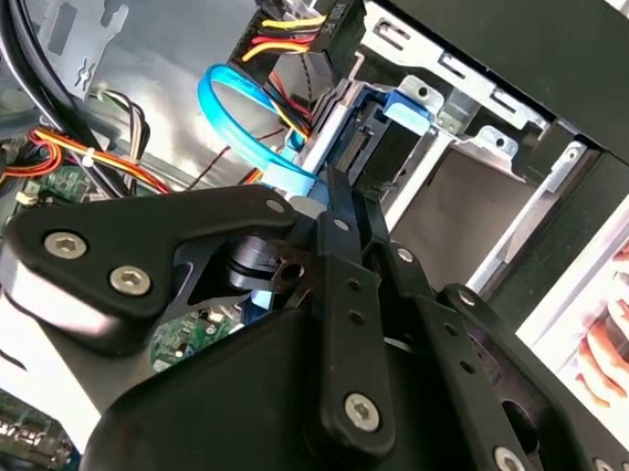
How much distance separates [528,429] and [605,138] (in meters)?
0.109

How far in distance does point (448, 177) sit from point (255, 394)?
24.5cm

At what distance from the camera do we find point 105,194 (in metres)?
0.238

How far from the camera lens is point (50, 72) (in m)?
0.187

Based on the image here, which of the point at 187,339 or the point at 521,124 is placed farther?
the point at 187,339

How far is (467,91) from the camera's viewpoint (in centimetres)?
14.7

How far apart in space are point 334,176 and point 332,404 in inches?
3.94

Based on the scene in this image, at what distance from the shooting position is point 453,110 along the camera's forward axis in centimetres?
16.0

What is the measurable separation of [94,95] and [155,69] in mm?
50

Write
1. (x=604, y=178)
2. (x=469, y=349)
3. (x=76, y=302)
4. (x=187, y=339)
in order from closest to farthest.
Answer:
1. (x=76, y=302)
2. (x=469, y=349)
3. (x=604, y=178)
4. (x=187, y=339)

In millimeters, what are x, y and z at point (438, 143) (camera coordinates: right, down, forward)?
(47, -35, 168)

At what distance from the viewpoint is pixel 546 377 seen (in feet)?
0.325

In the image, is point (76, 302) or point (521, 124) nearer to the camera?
point (76, 302)

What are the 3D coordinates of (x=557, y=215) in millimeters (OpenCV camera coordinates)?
(89, -7, 160)

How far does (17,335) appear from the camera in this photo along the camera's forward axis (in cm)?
7.0

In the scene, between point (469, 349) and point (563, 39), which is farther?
point (563, 39)

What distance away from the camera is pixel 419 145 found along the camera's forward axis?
0.170 m

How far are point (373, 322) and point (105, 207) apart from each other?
56 mm

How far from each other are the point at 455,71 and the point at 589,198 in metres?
0.068

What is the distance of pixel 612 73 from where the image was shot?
0.471 feet

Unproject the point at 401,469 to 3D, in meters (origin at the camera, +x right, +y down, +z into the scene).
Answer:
(0.013, 0.036, 0.067)

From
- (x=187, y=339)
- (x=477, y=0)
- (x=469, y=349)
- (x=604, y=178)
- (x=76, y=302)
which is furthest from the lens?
(x=187, y=339)

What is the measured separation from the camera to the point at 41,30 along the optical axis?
8.91 inches
